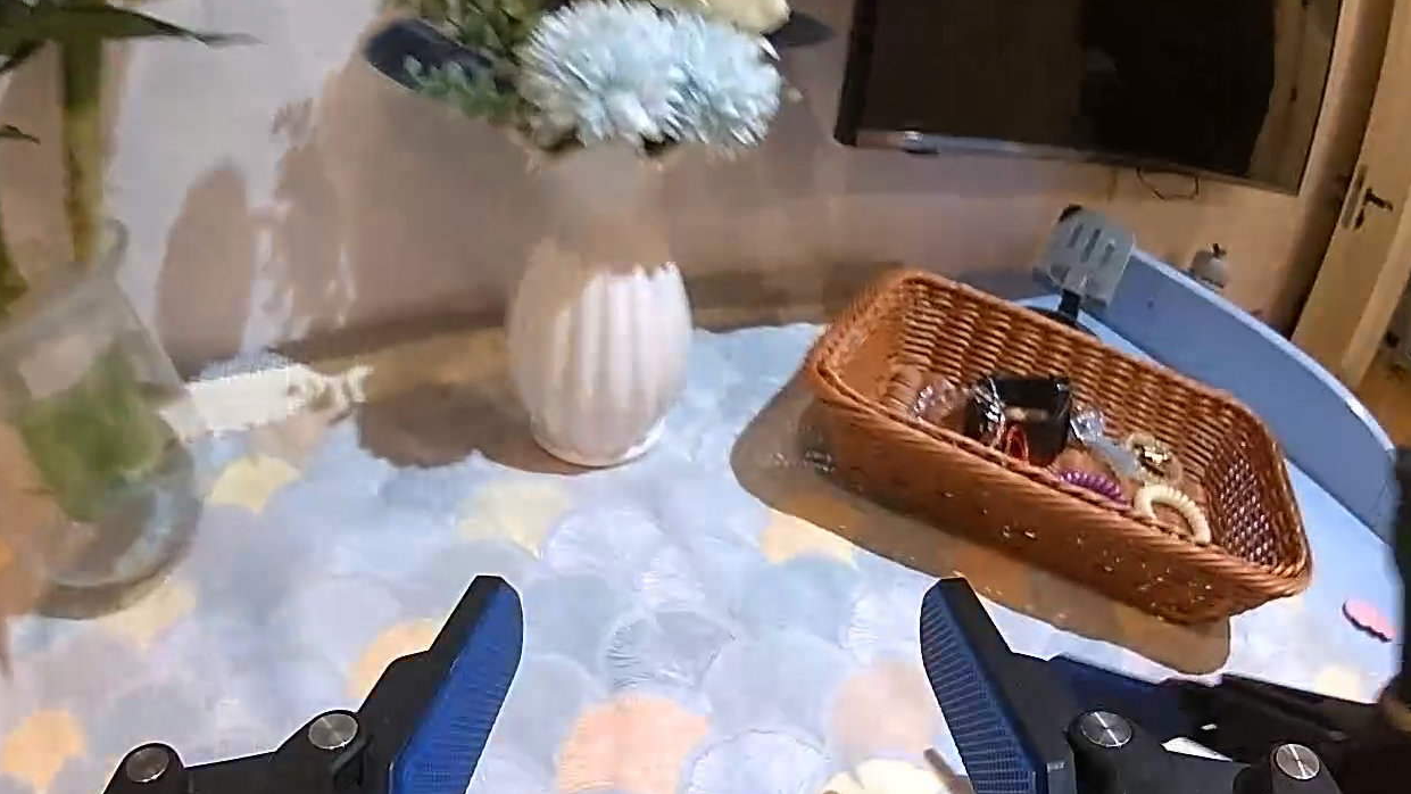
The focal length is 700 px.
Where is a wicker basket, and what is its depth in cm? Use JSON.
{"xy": [914, 325], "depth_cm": 46.6}
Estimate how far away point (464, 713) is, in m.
0.09
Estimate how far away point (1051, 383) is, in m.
0.38
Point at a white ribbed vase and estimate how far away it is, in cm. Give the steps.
Location: (599, 320)
Opposite edges: (509, 319), (686, 294)
Span in pixels = √((686 - 509)² + (319 - 294)²) = 179 px
Physical span ≈ 8.6 cm
Depth = focal length × physical span / span in pixels = 700 × 8.6 / 179 = 33.6 cm
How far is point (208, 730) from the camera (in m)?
0.20
